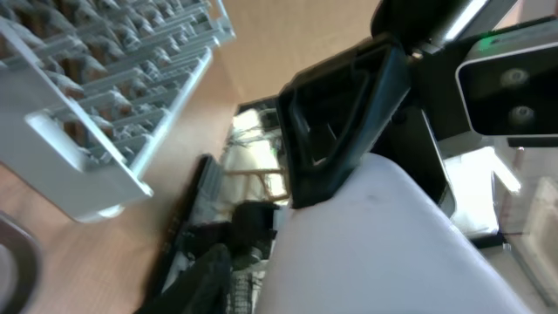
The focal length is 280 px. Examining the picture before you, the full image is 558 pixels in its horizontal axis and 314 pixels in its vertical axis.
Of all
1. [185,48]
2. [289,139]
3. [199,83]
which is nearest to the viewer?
[289,139]

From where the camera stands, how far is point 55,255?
0.907ft

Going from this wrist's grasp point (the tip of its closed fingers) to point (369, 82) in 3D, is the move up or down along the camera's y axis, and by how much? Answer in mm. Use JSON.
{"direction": "up", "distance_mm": 63}

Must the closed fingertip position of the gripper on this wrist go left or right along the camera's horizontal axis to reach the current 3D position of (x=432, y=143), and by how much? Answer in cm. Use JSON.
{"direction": "right", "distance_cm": 8.1}

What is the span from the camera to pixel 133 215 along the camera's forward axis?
0.383 meters

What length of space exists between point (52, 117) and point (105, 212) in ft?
0.382

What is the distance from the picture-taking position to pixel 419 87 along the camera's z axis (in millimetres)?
147

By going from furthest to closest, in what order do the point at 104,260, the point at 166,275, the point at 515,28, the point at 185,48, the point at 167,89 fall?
the point at 185,48, the point at 167,89, the point at 166,275, the point at 104,260, the point at 515,28

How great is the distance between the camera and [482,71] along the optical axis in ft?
0.408

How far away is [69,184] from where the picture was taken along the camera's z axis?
266mm

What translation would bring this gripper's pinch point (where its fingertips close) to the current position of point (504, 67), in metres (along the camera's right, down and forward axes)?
(0.096, -0.072, 0.024)

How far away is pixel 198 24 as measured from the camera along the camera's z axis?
626 mm

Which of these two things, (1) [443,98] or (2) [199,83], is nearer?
(1) [443,98]

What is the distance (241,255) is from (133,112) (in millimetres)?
252

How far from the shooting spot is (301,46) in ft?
2.615

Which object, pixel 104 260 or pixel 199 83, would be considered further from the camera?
pixel 199 83

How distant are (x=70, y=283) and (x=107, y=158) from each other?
14.2 cm

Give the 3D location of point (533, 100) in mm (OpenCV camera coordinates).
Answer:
(108, -24, 121)

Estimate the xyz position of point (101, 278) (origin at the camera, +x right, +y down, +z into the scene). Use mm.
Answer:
(-204, 137, 318)

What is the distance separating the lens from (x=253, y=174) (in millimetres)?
2571

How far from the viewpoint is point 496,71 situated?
0.122 meters

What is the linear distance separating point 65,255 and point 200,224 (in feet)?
0.627

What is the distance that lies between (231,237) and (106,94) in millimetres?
237

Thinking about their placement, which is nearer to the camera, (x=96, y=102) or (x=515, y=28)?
(x=515, y=28)

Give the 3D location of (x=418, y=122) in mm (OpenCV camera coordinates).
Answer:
(70, -18, 143)

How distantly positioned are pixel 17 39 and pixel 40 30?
5.63 inches

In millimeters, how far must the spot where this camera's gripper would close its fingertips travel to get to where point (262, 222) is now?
314
